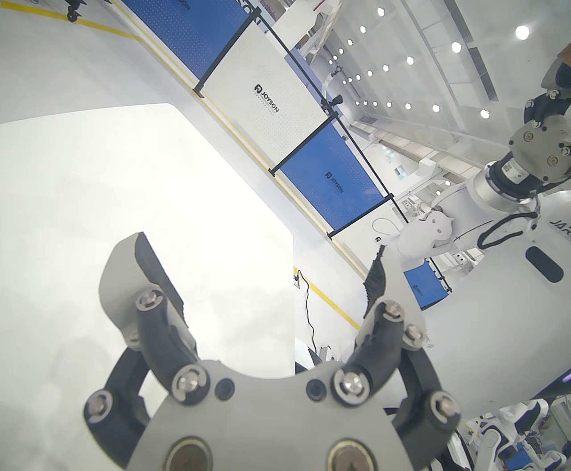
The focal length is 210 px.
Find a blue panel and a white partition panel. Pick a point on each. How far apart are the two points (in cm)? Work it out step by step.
Blue panel: pixel (313, 170), depth ≈ 306.7 cm
White partition panel: pixel (250, 80), depth ≈ 253.5 cm
Gap in the image plane ≈ 127.2 cm
Depth gap = 306.7 - 253.5 = 53.2 cm
Total distance = √(gap in the image plane² + depth gap²) = √(127.2² + 53.2²) = 137.9 cm
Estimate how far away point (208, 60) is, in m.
2.483
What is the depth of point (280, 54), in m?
2.331
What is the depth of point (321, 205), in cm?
336.0
